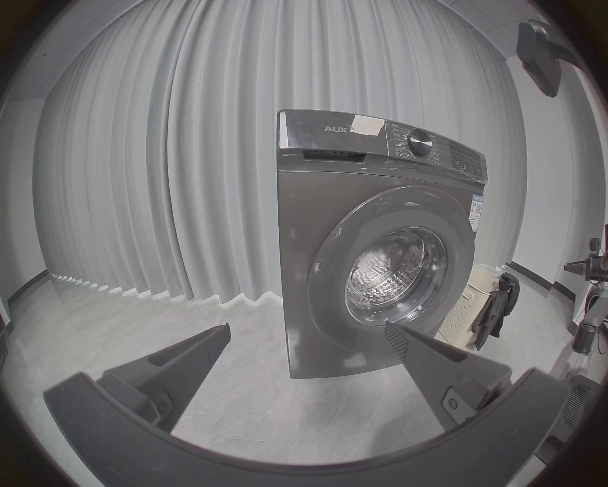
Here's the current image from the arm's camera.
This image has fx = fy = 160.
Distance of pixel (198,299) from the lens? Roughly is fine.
Approx. 0.93 metres

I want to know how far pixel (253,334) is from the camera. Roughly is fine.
Approx. 0.75 metres

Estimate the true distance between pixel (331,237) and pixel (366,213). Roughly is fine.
Approx. 0.08 metres

